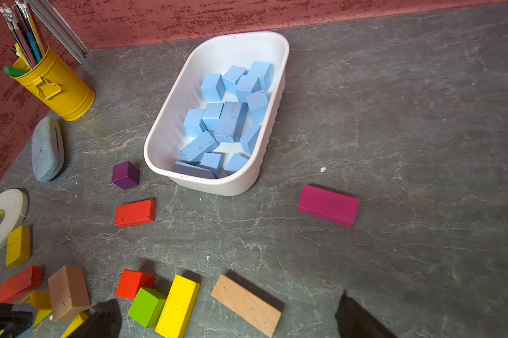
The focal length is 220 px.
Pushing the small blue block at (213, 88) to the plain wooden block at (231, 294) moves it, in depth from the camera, closer
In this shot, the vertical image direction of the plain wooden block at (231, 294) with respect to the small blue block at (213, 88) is down.
